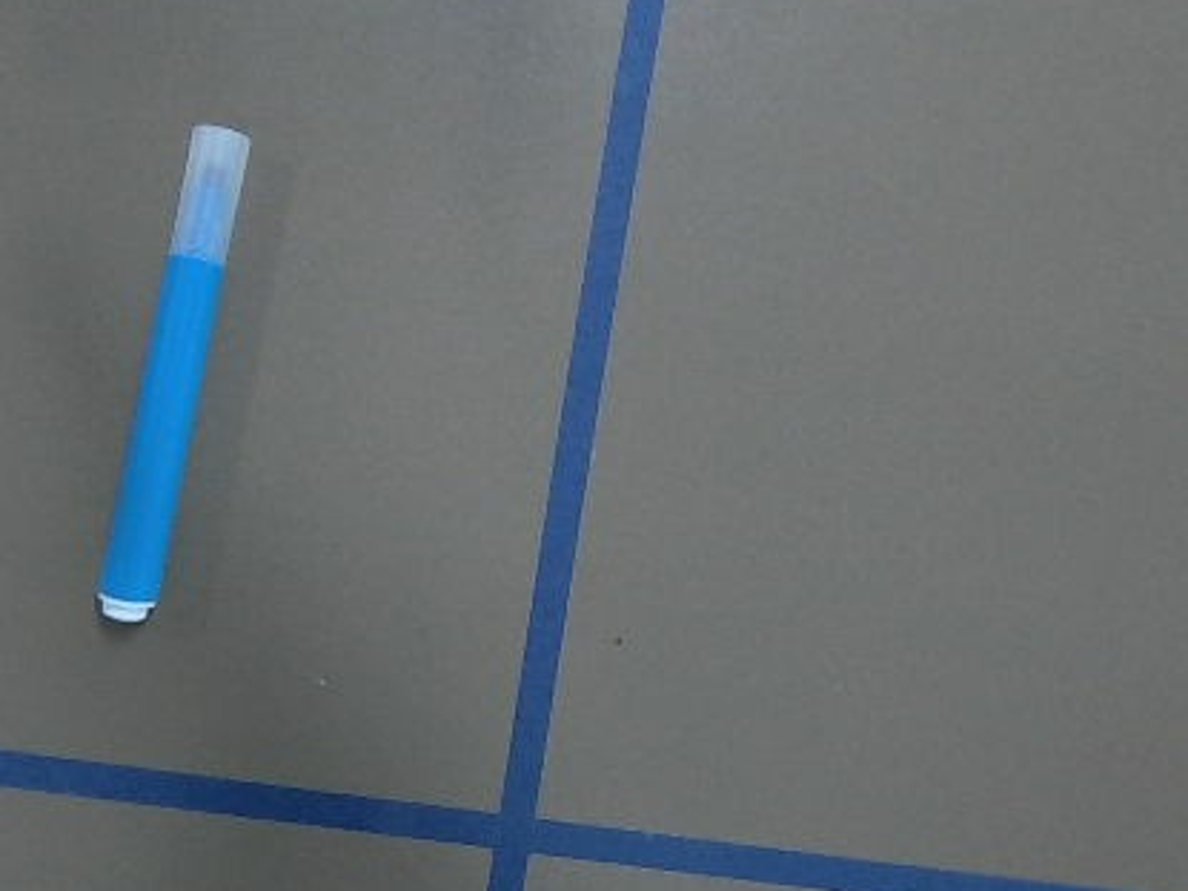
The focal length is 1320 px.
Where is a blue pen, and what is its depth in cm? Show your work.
Position in the image: (216, 156)
Endpoints: (124, 619), (224, 130)
Apparent span = √((224 - 124)² + (619 - 130)²) = 499 px
Actual span ≈ 13.2 cm
Distance from the camera = focal length · actual span / apparent span = 1320 · 13.2 / 499 = 34.9 cm
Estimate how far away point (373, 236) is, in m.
0.363
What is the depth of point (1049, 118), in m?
0.373
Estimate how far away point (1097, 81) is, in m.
0.374
